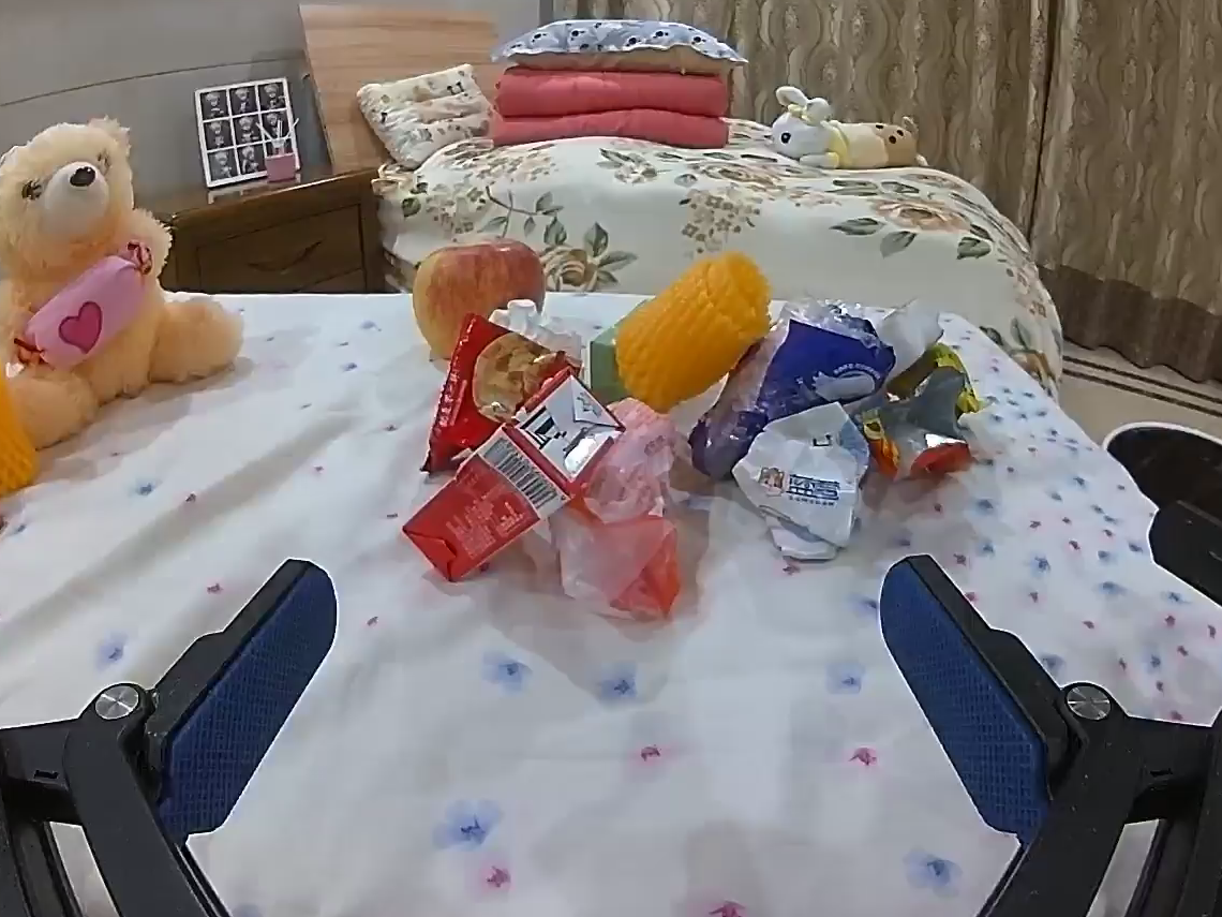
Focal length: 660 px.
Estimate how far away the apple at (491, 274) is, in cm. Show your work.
Actual span ≈ 9.0 cm
Endpoints: (416, 320), (533, 250)
Apparent span = √((533 − 416)² + (320 − 250)²) = 136 px
Depth = focal length × actual span / apparent span = 660 × 9.0 / 136 = 43.7 cm
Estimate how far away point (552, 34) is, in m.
1.445
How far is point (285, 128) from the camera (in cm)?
136.4
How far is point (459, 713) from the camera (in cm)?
19.0
